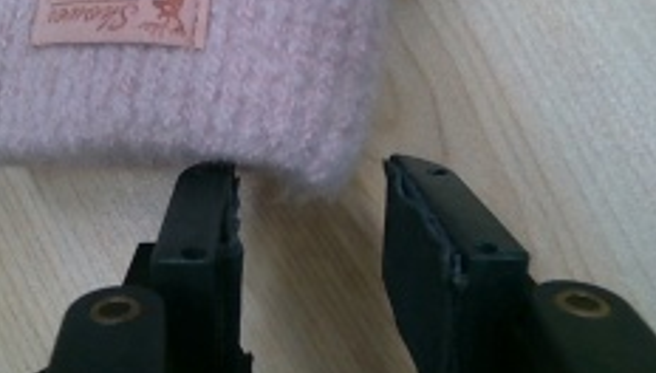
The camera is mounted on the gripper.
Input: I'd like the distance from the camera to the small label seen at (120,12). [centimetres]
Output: The camera is 9.1cm from the small label seen at (120,12).
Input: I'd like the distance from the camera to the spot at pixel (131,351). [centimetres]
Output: The camera is 6.0cm from the spot at pixel (131,351).
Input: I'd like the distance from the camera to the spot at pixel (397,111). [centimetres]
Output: The camera is 12.1cm from the spot at pixel (397,111).
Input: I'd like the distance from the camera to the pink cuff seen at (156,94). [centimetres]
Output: The camera is 9.2cm from the pink cuff seen at (156,94).
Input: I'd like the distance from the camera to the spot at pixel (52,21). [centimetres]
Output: The camera is 9.3cm from the spot at pixel (52,21).
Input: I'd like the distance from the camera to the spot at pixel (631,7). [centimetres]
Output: The camera is 12.1cm from the spot at pixel (631,7).
